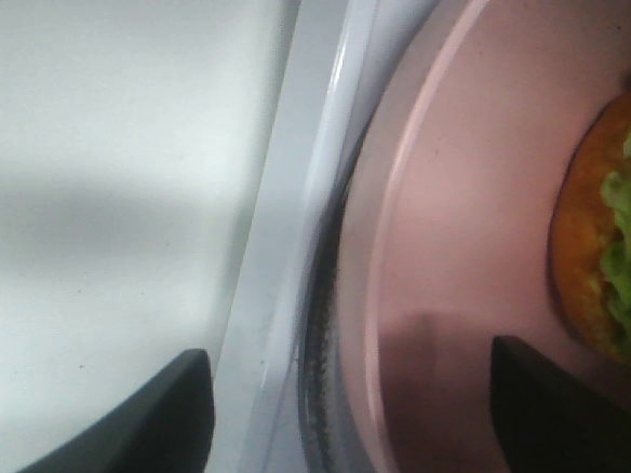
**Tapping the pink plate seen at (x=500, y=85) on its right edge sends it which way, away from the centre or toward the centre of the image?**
Toward the centre.

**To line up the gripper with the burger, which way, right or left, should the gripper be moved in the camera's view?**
Right.

